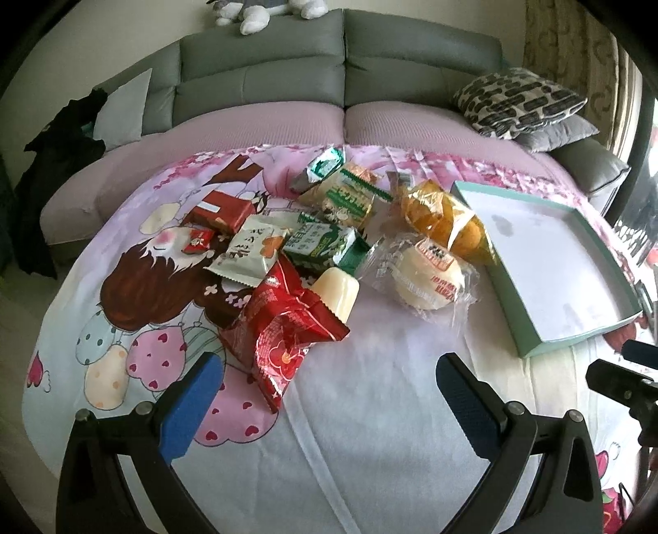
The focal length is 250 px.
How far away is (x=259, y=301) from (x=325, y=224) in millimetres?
111

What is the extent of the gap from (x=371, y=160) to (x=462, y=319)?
0.294 metres

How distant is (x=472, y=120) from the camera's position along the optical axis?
0.525m

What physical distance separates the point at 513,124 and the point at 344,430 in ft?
2.609

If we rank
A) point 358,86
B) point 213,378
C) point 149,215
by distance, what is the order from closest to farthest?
1. point 213,378
2. point 149,215
3. point 358,86

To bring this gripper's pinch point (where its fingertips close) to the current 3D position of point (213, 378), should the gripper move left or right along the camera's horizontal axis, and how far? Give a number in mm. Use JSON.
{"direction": "left", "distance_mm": 49}

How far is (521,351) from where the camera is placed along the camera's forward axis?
0.161 meters

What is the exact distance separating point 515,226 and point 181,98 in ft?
4.288

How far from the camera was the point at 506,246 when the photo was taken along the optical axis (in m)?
0.243

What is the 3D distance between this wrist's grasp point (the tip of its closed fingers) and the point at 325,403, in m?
0.050

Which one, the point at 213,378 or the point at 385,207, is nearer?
the point at 213,378

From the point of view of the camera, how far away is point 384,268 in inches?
7.29

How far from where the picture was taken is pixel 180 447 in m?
0.060

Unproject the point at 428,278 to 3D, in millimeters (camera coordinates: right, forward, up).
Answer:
(70, 168, 3)

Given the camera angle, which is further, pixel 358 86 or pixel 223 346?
pixel 358 86

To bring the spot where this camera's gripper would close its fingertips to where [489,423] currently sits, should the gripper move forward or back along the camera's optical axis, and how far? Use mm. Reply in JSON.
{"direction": "back", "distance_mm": 70}

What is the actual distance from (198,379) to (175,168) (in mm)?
466

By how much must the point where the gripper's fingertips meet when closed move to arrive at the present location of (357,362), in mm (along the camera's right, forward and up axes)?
(21, 41, -22)

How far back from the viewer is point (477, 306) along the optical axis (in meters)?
0.196

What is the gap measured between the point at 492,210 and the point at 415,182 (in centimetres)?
13.4

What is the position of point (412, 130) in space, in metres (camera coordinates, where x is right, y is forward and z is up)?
(0.202, 0.500, 0.364)

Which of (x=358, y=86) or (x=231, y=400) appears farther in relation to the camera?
(x=358, y=86)

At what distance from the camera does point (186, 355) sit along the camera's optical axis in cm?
17.0

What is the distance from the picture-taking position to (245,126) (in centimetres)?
56.7

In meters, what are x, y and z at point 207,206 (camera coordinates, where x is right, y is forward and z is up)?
(-0.136, 0.254, 0.087)

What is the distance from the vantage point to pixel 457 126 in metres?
0.530

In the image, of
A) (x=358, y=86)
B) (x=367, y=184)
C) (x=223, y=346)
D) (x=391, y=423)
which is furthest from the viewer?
(x=358, y=86)
